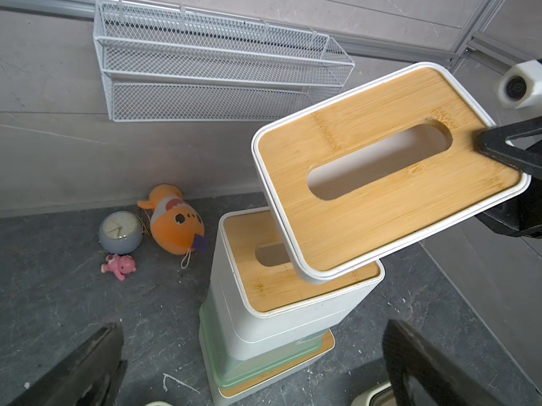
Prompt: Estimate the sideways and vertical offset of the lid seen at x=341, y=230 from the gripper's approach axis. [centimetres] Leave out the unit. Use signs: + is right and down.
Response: 6.1, 2.2

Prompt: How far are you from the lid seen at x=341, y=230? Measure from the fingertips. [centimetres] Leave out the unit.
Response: 11.4

